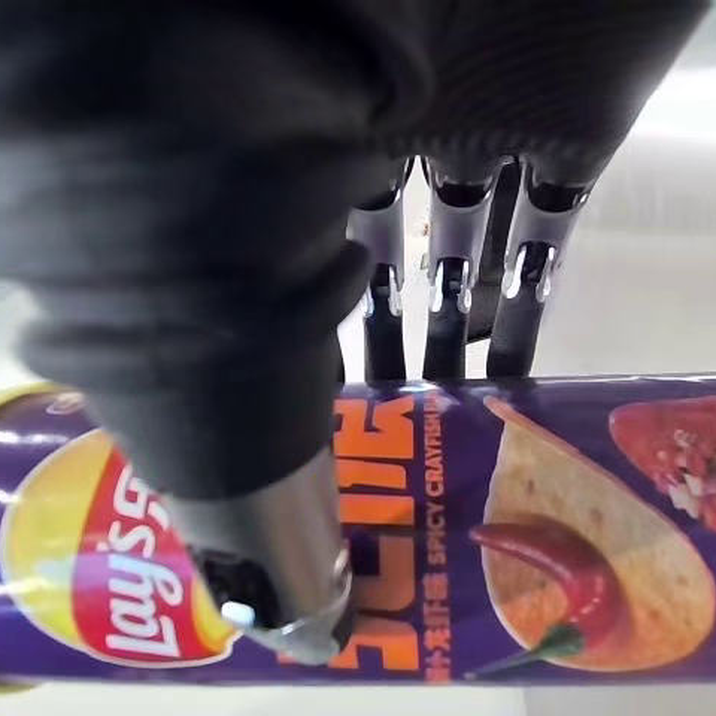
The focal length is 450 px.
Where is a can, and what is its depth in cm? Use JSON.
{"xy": [601, 530], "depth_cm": 7.9}
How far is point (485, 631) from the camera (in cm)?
8.1
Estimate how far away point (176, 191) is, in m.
0.042
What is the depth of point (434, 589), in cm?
8.0
